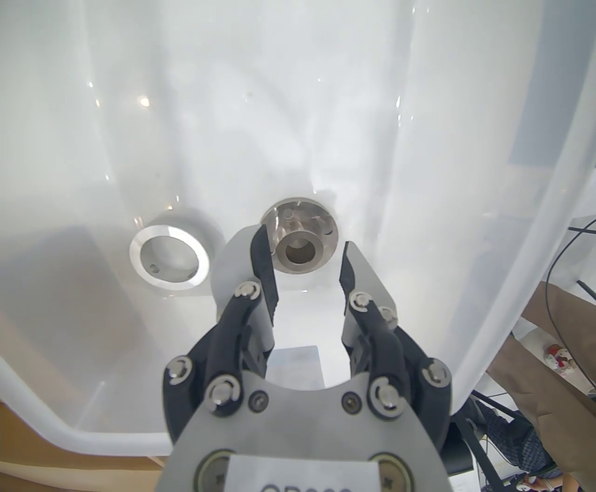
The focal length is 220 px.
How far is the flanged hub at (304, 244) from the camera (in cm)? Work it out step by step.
Actual size: about 4.9 cm
Opposite edges: (291, 198), (312, 270)
Size in pixels = sqrt((312 - 291)^2 + (270 - 198)^2) = 75 px
Distance from the camera = focal length * actual size / size in pixels = 220 * 4.9 / 75 = 14.4 cm
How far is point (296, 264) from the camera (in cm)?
14.4
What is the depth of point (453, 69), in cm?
12.4
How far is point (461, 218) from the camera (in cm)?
16.9
